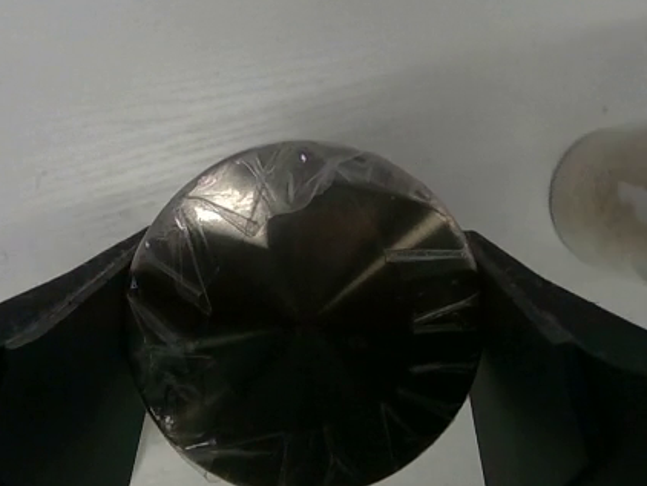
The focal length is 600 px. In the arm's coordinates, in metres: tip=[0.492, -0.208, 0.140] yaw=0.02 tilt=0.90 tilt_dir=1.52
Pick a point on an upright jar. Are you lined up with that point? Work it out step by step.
Upright jar: at (304, 318)
Going straight down, the gripper lands at: (311, 242)
Error right in the picture ≈ -0.003 m
Error up in the picture ≈ -0.009 m
Picture right, in the arm's axes = (cos(yaw), sin(yaw)) = (cos(0.02), sin(0.02)) = (1.000, 0.020)
Picture up, in the arm's axes = (-sin(yaw), cos(yaw)) = (-0.020, 1.000)
Move = error right × picture right + error up × picture up = -0.003 × (1.000, 0.020) + (-0.009) × (-0.020, 1.000) = (-0.003, -0.009) m
Goal = tip + move = (0.492, -0.208) + (-0.003, -0.009) = (0.489, -0.217) m
Distance to move = √((-0.003)² + (-0.009)²) = 0.009 m
Lined up (within 0.02 m)? 0.009 < 0.02, so yes
